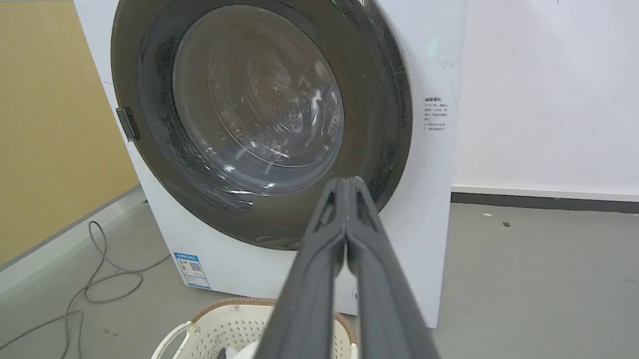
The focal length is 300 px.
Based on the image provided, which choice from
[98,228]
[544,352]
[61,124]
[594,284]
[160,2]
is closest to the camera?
[160,2]

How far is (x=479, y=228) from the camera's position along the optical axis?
0.880m

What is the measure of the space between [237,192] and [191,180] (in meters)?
0.085

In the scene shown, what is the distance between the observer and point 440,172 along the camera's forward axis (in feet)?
1.396

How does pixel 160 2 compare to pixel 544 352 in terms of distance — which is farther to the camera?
pixel 544 352

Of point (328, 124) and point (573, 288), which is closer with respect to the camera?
point (328, 124)

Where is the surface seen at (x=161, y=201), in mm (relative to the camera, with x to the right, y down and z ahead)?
(-332, 46, 649)

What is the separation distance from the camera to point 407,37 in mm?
356

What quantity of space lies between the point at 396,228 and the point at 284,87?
29.9 cm

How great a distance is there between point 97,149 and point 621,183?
1.699m

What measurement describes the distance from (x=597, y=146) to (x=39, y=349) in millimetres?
1517

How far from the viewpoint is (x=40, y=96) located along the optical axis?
0.907 metres

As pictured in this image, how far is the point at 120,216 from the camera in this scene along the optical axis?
3.950ft

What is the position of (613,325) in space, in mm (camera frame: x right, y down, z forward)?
(608, 306, 559)

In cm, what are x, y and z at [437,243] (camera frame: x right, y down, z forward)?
(19.8, 10.9, 49.0)

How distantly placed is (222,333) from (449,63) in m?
0.600

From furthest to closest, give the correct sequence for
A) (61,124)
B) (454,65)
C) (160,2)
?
(61,124) → (160,2) → (454,65)

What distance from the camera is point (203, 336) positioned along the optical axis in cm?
55.4

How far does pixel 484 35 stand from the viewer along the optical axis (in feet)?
2.423

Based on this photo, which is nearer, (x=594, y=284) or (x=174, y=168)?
(x=174, y=168)

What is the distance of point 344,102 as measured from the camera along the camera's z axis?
1.343ft

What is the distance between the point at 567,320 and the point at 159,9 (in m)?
0.935

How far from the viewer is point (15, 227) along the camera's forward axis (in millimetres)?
887
